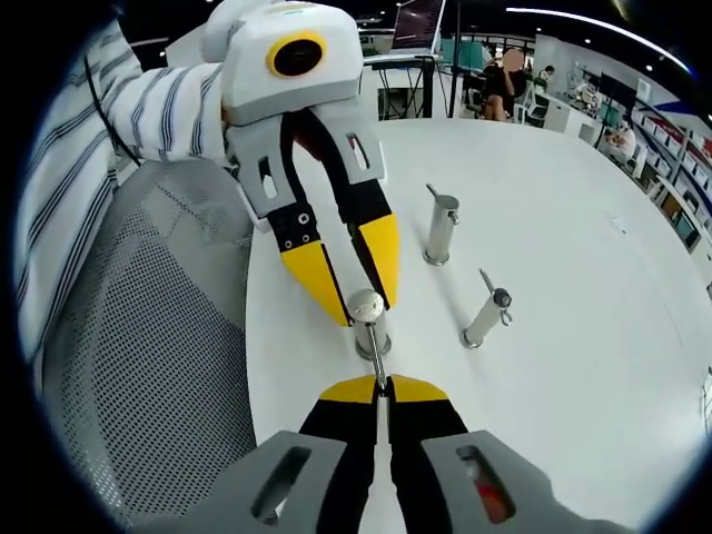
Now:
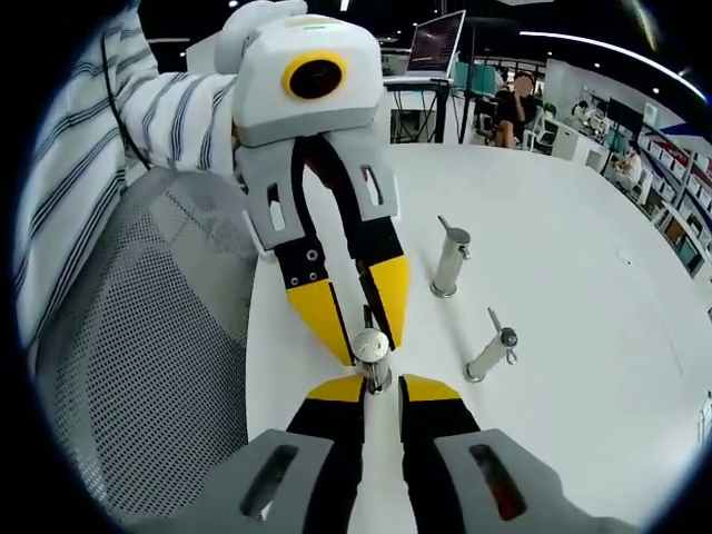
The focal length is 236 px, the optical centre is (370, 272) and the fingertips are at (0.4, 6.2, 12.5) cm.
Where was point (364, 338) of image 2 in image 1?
[360, 299]
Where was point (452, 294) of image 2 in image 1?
[445, 261]
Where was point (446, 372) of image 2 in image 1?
[443, 338]
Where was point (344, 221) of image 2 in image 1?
[334, 189]
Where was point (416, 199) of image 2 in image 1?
[405, 172]
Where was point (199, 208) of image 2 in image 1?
[192, 200]
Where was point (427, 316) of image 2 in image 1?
[422, 284]
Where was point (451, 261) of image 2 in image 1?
[441, 228]
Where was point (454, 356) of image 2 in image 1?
[451, 323]
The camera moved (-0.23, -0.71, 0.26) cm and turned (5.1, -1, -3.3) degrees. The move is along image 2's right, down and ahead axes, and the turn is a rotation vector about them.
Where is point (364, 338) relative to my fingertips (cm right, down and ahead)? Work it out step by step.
Same point in image 1: (360, 299)
Lens distortion: too large to triangulate
Depth ≈ 11.5 cm
Right of the camera = (x − centre x) × depth ÷ focal length = (364 − 370) × 11.5 ÷ 236 = -0.3 cm
Down from the camera = (y − centre y) × depth ÷ focal length = (338 − 272) × 11.5 ÷ 236 = 3.2 cm
From the fingertips = (right, down, depth) − fingertips = (-0.3, 3.2, 11.5) − (0.4, 6.2, 12.5) = (-0.7, -3.0, -1.0) cm
Between the fingers? no
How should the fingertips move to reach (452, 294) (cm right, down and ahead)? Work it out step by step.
Same point in image 1: (445, 261)
Lens distortion: small
Corrected for the turn = (445, 261) rotated by (-5.1, 1, 3.3) degrees = (450, 286)
Shift in y = 286 − 294 = -8 px, too small to triangulate
Depth ≈ 20.8 cm
Right of the camera ≈ 7.5 cm
Down from the camera ≈ 2.0 cm
From the fingertips = (right, down, depth) − fingertips = (7.5, 2.0, 20.8) − (0.4, 6.2, 12.5) = (7.1, -4.2, 8.3) cm
Between the fingers? no
